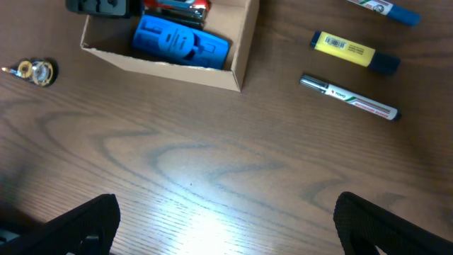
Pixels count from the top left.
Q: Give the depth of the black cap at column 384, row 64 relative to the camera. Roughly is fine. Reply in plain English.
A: 30 cm from the camera.
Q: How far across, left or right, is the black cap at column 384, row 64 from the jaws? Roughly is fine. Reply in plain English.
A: Probably 21 cm right.
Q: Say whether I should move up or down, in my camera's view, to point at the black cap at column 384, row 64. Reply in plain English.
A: Move up in the image.
